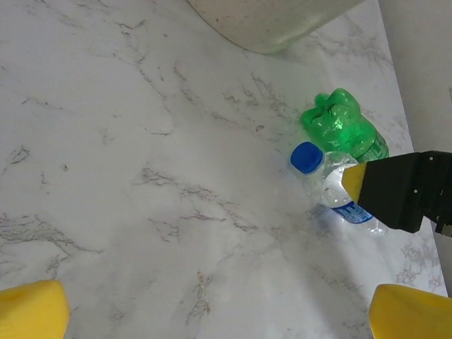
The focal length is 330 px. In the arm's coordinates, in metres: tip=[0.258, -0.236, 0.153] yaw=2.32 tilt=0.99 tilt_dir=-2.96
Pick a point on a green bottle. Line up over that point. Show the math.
Green bottle: at (341, 120)
Where the gripper would land: (75, 291)
Gap right in the image ~ 0.238 m
Gap up in the image ~ 0.179 m
Image right, in the arm's axes = (cos(yaw), sin(yaw)) = (cos(2.32), sin(2.32)) = (-0.681, 0.732)
Image up, in the arm's axes = (-sin(yaw), cos(yaw)) = (-0.732, -0.681)
Move = gap right * image right + gap up * image up = 0.238 * (-0.681, 0.732) + 0.179 * (-0.732, -0.681) = (-0.293, 0.052) m
Target = tip + move = (0.258, -0.236) + (-0.293, 0.052) = (-0.035, -0.184) m
Distance to move = sqrt((-0.293)**2 + 0.052**2) = 0.298 m
Already lined up (within 0.02 m)? 0.298 >= 0.02, so no
